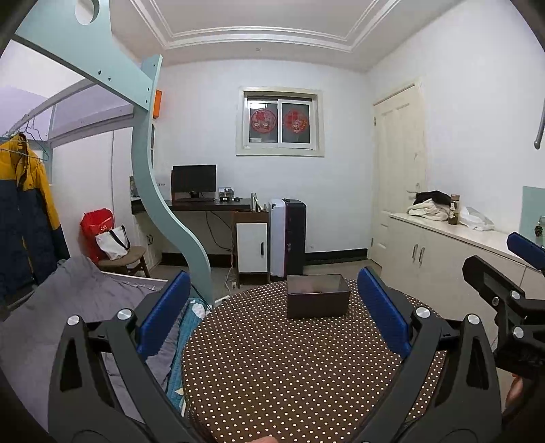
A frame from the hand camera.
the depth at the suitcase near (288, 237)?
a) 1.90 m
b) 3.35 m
a
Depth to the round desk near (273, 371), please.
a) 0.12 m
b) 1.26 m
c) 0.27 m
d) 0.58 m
c
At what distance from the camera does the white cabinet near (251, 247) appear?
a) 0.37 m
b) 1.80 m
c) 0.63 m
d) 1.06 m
b
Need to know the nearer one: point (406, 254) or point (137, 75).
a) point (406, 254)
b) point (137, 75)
b
